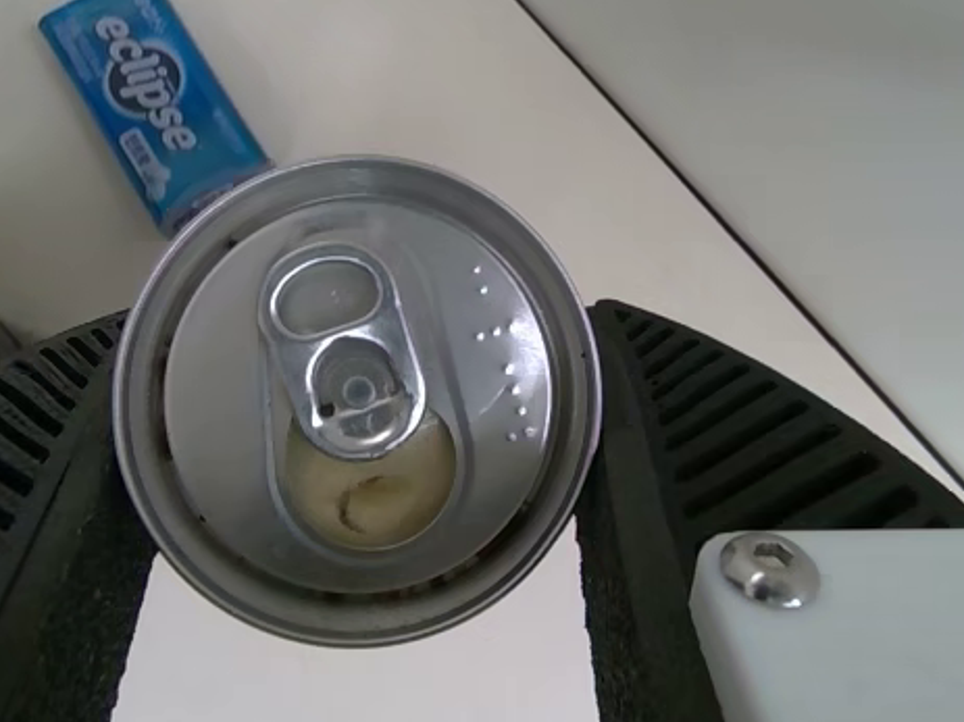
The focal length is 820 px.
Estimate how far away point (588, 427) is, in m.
0.092
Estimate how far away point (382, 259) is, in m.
0.094
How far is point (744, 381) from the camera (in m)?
0.093
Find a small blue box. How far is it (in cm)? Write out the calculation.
Pixel: (186, 148)
Opposite edges: (102, 128), (206, 63)
Size in the image = √((206 - 102)² + (128 - 63)²) = 123 px
Real size ≈ 3.7 cm
Distance = focal length · real size / size in the image = 820 · 3.7 / 123 = 24.7 cm
